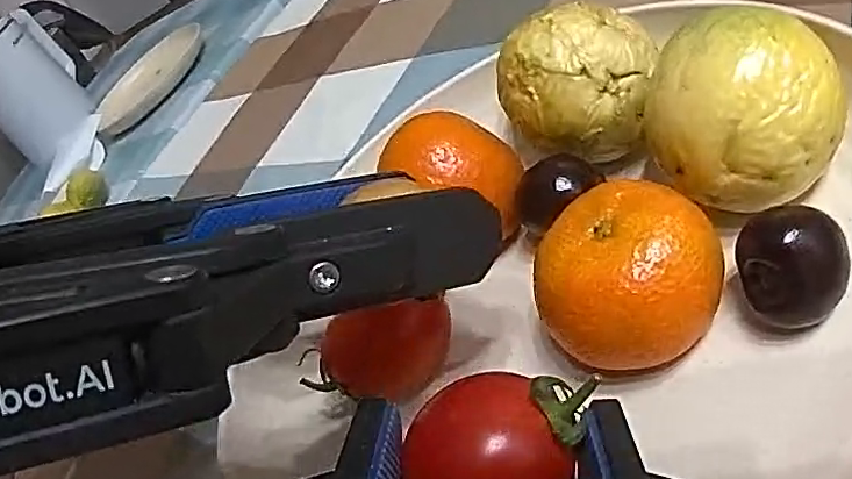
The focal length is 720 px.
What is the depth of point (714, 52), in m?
0.15
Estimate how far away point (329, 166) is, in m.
0.30
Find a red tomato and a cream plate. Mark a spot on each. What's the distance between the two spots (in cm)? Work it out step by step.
Red tomato: pixel (379, 350), depth ≈ 17.1 cm
Cream plate: pixel (831, 444), depth ≈ 12.6 cm
Offset across the image ≈ 9.5 cm
Depth offset = 17.1 − 12.6 = 4.5 cm
Straight-line distance = √(offset across the image² + depth offset²) = √(9.5² + 4.5²) = 10.5 cm
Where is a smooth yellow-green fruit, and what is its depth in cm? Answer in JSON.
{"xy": [746, 104], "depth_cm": 14.3}
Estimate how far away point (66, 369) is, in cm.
7.1
